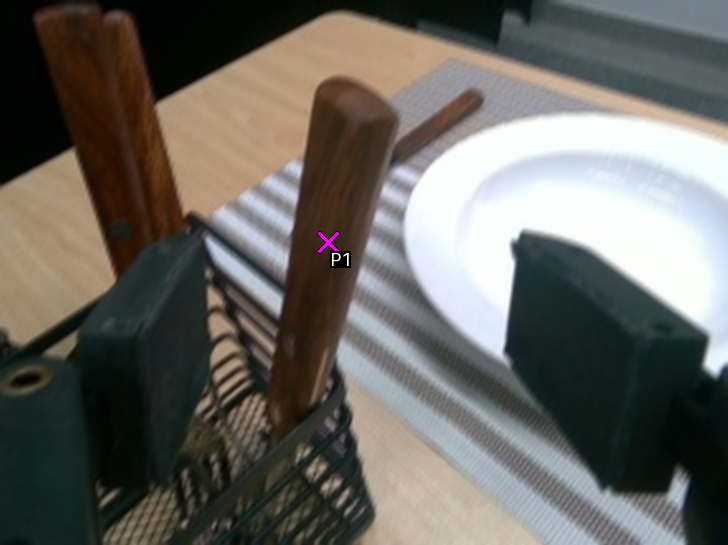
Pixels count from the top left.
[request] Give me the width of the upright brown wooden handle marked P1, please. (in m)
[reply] 0.015m
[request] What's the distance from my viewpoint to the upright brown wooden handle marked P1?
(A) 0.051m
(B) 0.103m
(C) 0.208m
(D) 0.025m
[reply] (B) 0.103m
